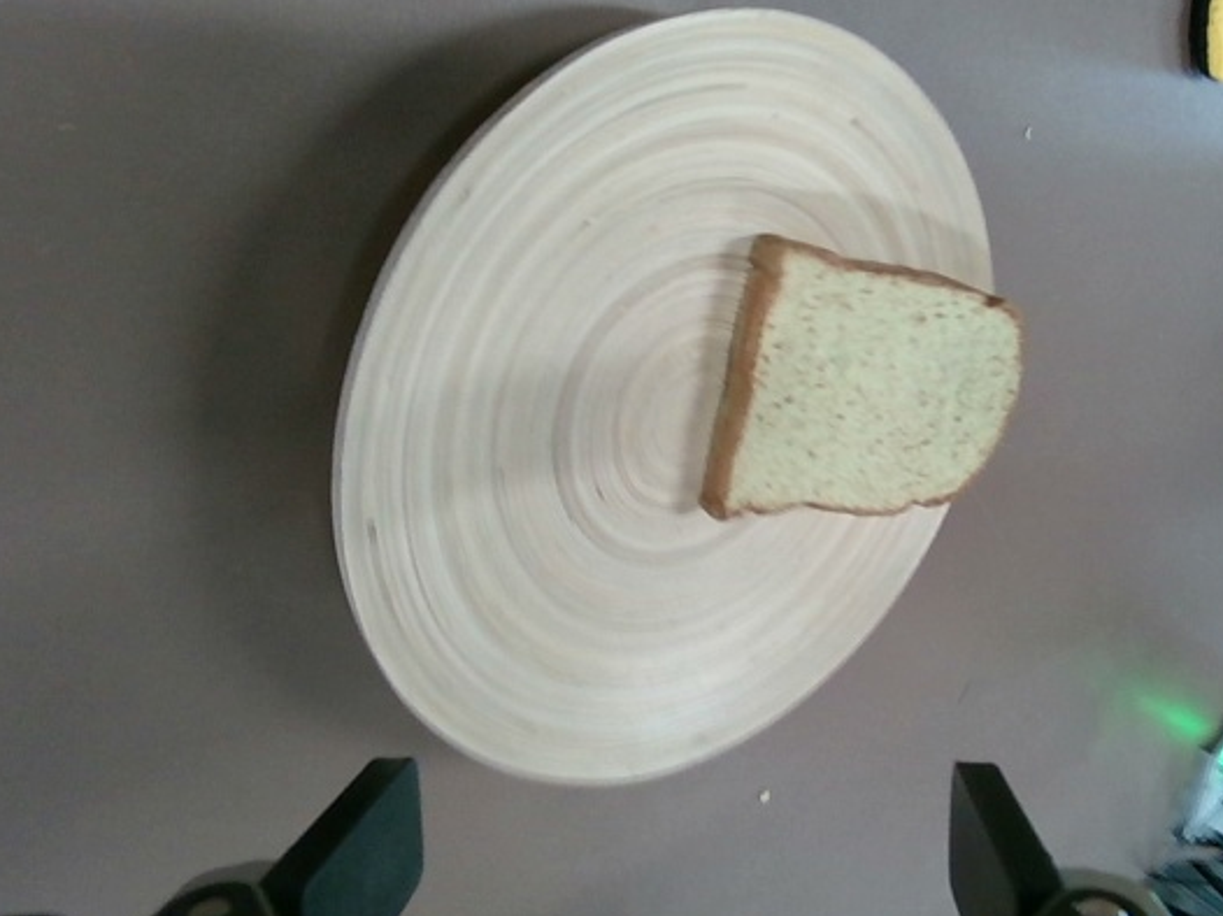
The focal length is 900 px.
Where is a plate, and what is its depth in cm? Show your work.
Location: (556, 610)
Opposite edges: (574, 781), (736, 10)
Apparent span = √((736 - 574)² + (781 - 10)²) = 788 px
True span ≈ 29.5 cm
Distance = focal length × true span / apparent span = 900 × 29.5 / 788 = 33.7 cm
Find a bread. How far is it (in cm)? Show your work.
Location: (870, 382)
Opposite edges: (844, 511), (896, 265)
Apparent span = √((896 - 844)² + (511 - 265)²) = 251 px
True span ≈ 11.0 cm
Distance = focal length × true span / apparent span = 900 × 11.0 / 251 = 39.4 cm
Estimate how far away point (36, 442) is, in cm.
24.1
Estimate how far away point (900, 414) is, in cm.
39.9
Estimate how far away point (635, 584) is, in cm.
37.7
